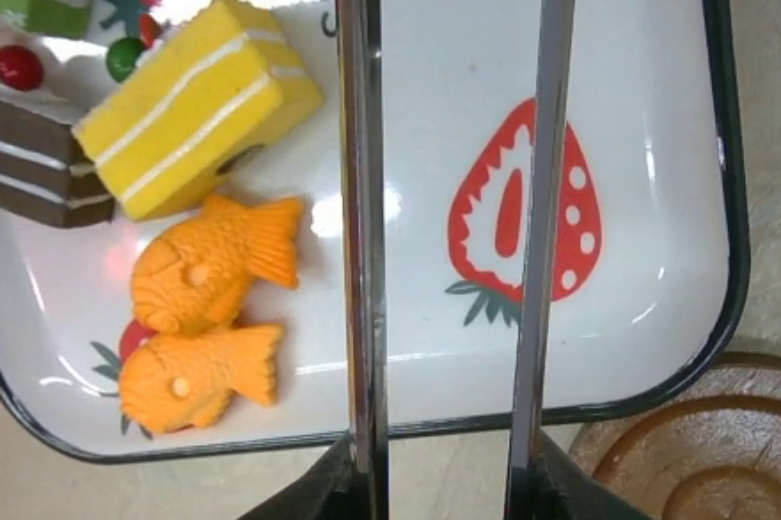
### In the picture, is moving to the strawberry tray near column 654, row 254 from the centre a move towards or away from the right edge?
towards

### A hand reaching in from which edge of the photo is less likely to knock the brown round coaster near column 767, row 462, right or left?
left

### Would tapping the brown round coaster near column 767, row 462 from the right move it closer to the middle of the image?
yes

### If the strawberry tray near column 654, row 254 were pushed directly away from the centre of the photo, which way would it move in the image, left or right?
right

